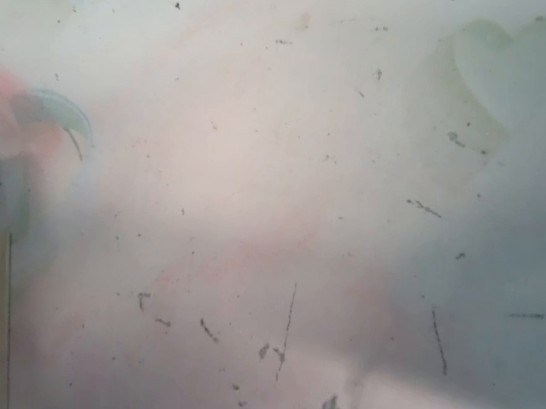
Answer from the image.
Operator: What's the range from the camera to the spot at 275,17, in inches? Format: JSON
Robot: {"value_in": 6.2}
Operator: Report the point-to-point distance between the spot at 64,406 and the spot at 522,389. Report lengths in inches. Format: JSON
Robot: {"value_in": 6.7}
Operator: Work out how far the spot at 64,406 is from the camera's viewpoint. Report lengths in inches. Format: JSON
Robot: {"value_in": 7.0}
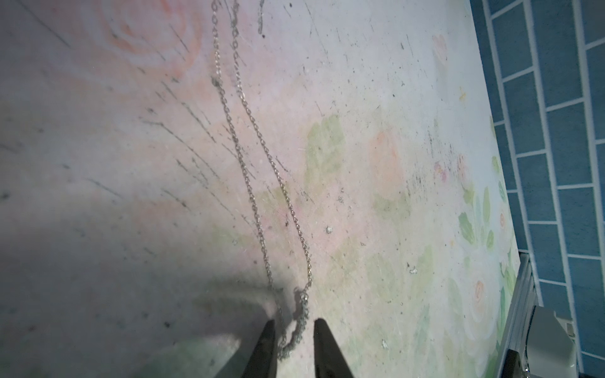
Operator: What's the range from the camera to the spot at 529,123, in inches? Format: JSON
Robot: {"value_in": 13.6}
Operator: Report the point-to-point distance between the spot at 389,283 and the spot at 408,277. Report lengths in inches. Format: JSON
Robot: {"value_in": 1.0}
Operator: Work out how far the spot at 389,283 is from the camera's viewpoint. Report lengths in inches. Format: JSON
Robot: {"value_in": 6.0}
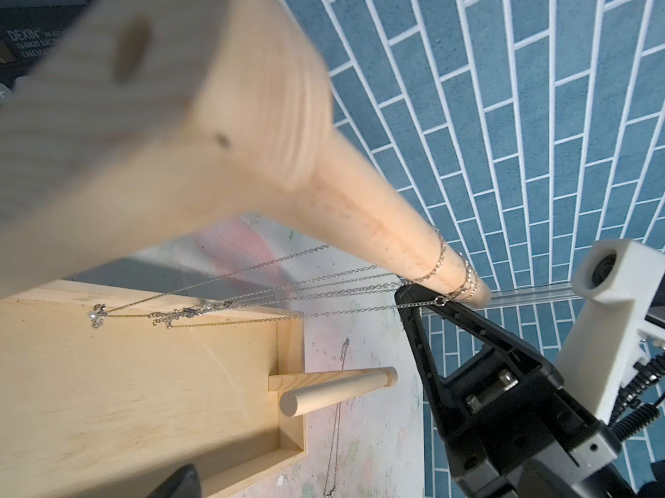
Operator: What's the range from the camera to the top dowel @ 372,223, in inches? Format: JSON
Robot: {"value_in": 2.8}
Operator: Report the point-to-point distance between the spot at 449,85 and the top dowel @ 372,223. Report lengths in inches. Format: JSON
Robot: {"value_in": 15.8}
Operator: Work out how far the spot at 500,255 is from the camera's viewpoint. Report lengths in inches. Format: JSON
Robot: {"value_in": 27.6}
